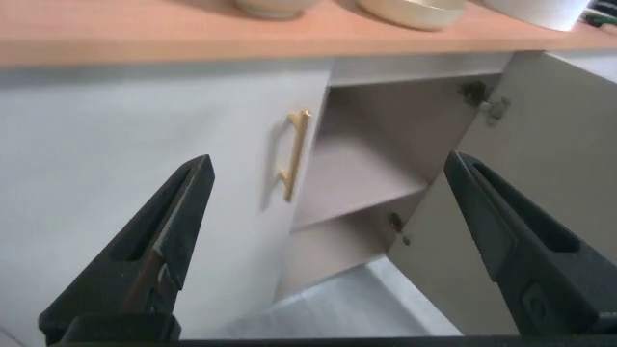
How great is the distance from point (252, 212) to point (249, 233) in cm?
5.2

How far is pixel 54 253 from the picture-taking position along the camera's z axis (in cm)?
32.2

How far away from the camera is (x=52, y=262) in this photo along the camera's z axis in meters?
0.329

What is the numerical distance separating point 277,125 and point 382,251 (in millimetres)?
657

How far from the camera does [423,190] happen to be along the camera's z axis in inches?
28.95

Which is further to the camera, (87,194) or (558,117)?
(558,117)

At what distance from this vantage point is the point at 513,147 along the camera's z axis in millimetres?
548

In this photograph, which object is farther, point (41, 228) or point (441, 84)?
point (441, 84)

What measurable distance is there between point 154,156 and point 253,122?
102 mm

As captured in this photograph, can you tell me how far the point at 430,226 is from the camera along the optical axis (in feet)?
2.446

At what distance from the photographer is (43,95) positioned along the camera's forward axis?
214 mm

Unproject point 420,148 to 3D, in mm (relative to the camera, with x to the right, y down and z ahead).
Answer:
(264, -65, 733)

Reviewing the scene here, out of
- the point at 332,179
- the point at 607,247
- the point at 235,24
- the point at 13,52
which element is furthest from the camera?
the point at 332,179

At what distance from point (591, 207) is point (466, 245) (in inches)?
9.62

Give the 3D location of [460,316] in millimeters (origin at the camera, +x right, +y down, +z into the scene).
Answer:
(366, 337, 745)

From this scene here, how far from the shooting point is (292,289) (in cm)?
75.5

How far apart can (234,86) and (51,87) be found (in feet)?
0.438

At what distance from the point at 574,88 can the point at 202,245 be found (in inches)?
23.29

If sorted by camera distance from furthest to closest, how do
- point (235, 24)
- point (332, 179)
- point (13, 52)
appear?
point (332, 179) → point (235, 24) → point (13, 52)

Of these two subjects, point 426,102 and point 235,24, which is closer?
point 235,24

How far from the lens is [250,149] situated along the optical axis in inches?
14.12

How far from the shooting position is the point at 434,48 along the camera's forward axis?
35.1 cm

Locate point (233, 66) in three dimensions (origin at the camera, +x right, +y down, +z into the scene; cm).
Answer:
(-6.4, -9.5, 27.0)
